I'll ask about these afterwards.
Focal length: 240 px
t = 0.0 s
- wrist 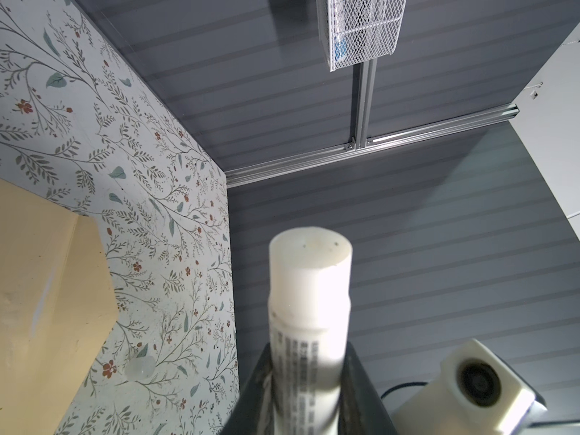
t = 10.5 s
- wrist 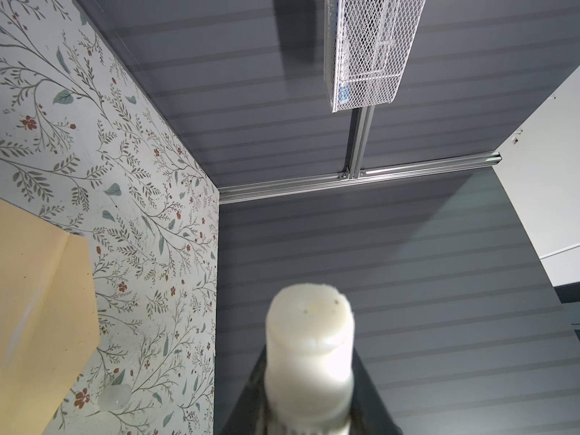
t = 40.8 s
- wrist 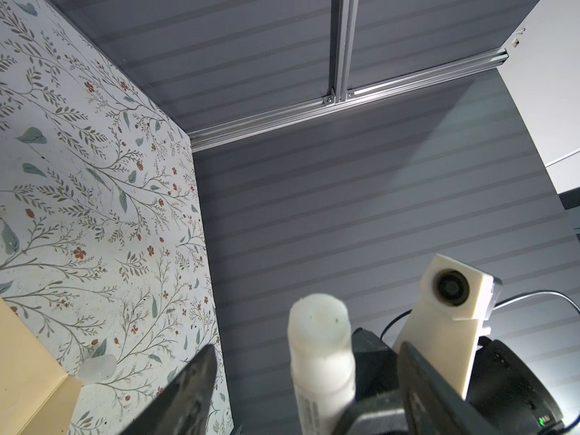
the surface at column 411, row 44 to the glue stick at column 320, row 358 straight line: 29 in
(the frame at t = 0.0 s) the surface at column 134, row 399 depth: 13 in
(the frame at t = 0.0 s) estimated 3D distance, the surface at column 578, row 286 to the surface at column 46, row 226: 40 in
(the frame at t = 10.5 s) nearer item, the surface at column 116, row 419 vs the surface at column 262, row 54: the surface at column 116, row 419
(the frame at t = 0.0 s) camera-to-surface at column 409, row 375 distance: 22 in
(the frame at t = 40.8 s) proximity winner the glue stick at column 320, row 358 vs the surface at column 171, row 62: the glue stick at column 320, row 358
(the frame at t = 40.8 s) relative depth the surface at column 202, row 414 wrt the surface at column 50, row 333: -7 in
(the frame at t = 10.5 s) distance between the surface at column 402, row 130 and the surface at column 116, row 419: 31 in
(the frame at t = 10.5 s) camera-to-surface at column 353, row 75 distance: 15 in
